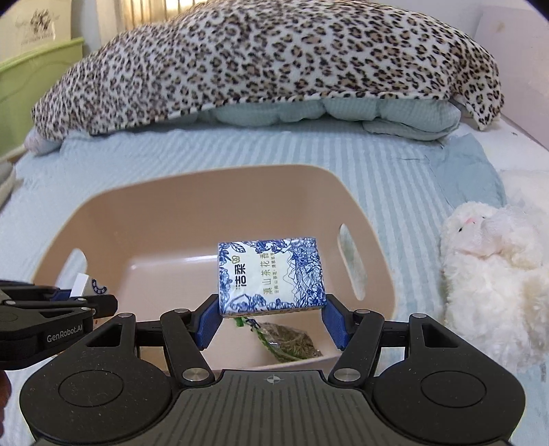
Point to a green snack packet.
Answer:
(288, 340)

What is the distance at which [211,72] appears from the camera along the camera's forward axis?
501mm

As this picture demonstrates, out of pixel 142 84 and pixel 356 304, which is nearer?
pixel 356 304

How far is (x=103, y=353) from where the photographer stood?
0.06 meters

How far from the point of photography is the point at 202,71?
0.50m

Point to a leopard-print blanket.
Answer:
(275,65)

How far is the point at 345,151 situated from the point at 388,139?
0.16 m

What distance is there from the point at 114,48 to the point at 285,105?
596mm

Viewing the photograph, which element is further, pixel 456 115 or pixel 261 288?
pixel 456 115

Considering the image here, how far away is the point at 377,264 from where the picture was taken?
16.4 centimetres

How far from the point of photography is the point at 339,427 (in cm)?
4.0

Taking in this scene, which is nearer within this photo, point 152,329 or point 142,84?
point 152,329

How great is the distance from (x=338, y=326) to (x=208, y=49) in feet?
2.07

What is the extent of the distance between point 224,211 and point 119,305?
0.584 ft

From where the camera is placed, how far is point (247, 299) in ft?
0.41

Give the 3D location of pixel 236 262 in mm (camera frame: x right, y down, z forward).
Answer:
(-20, 12, 135)

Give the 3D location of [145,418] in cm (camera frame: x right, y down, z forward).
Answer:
(-2.7, 3.7, 3.8)

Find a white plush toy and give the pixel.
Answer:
(494, 274)

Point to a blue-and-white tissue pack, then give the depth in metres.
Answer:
[271,276], 0.132 metres

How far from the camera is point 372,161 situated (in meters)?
0.47

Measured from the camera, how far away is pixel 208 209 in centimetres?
28.2

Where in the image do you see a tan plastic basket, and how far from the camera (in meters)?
[165, 199], 0.269 meters
